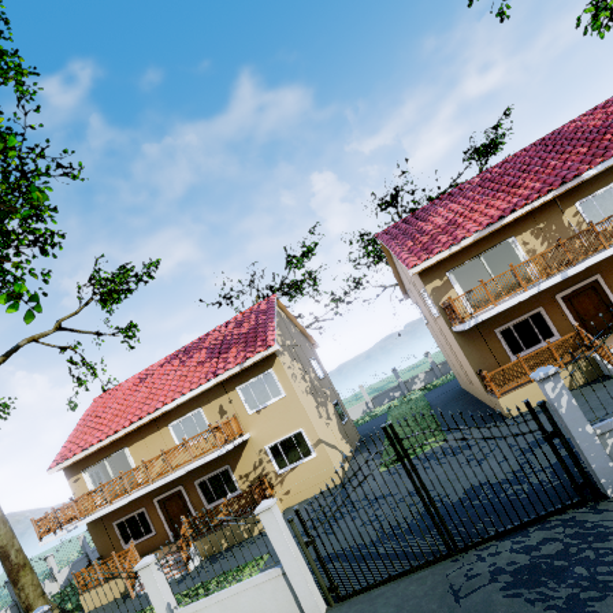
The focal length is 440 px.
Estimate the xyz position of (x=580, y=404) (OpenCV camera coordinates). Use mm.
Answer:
(8470, 3111, 13806)

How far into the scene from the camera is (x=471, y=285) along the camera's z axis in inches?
971

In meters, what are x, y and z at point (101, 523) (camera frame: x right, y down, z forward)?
(-10.38, 11.03, 21.03)

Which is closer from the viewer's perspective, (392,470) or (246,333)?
(392,470)

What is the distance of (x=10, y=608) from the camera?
23.9 metres

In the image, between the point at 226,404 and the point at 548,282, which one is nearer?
the point at 548,282

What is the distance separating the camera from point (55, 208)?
12228 mm

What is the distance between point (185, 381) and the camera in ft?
69.2

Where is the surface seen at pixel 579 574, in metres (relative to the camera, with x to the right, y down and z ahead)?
(4.04, 4.00, 6.44)

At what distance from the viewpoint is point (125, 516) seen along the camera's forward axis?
20.8 m

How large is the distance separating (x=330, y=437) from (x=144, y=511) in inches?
388

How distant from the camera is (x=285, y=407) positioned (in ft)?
64.7

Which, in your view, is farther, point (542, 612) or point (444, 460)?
point (444, 460)

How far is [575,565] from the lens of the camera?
6.66m

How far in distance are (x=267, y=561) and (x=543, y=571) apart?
937 centimetres

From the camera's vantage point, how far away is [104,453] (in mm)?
21304

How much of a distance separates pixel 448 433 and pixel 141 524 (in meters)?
15.3

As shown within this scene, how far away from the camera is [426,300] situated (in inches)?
836

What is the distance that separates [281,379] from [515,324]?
33.2ft

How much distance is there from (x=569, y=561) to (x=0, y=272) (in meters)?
13.4

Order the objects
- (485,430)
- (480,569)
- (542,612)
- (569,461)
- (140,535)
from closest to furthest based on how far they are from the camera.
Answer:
(542,612) < (480,569) < (569,461) < (485,430) < (140,535)

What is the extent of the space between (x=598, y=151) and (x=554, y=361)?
28.0ft

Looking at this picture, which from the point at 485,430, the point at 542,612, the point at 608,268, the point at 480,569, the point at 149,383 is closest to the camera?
the point at 542,612
